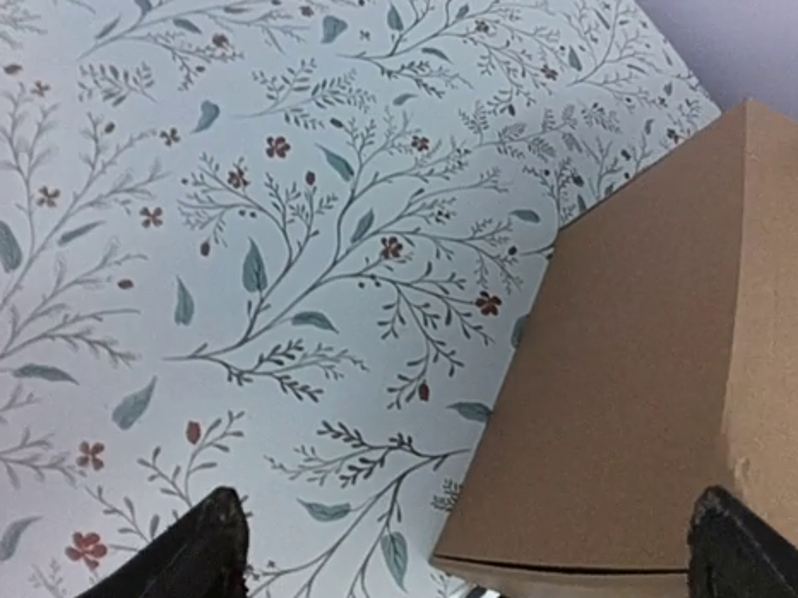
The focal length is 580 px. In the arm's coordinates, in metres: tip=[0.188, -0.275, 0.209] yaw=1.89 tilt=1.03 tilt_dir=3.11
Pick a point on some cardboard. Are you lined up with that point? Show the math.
Cardboard: at (687, 358)
Going straight down, the gripper lands at: (255, 511)
Gap right in the image ≈ 0.129 m
Gap up in the image ≈ 0.060 m
Image right, in the arm's axes = (cos(yaw), sin(yaw)) = (cos(1.89), sin(1.89)) = (-0.314, 0.949)
Image up, in the arm's axes = (-sin(yaw), cos(yaw)) = (-0.949, -0.314)
Move = gap right × image right + gap up × image up = 0.129 × (-0.314, 0.949) + 0.060 × (-0.949, -0.314) = (-0.097, 0.104) m
New position = tip + move = (0.188, -0.275) + (-0.097, 0.104) = (0.091, -0.171) m
Length of the move = √((-0.097)² + 0.104²) = 0.142 m
Lined up (within 0.02 m)? 0.142 ≥ 0.02, so no
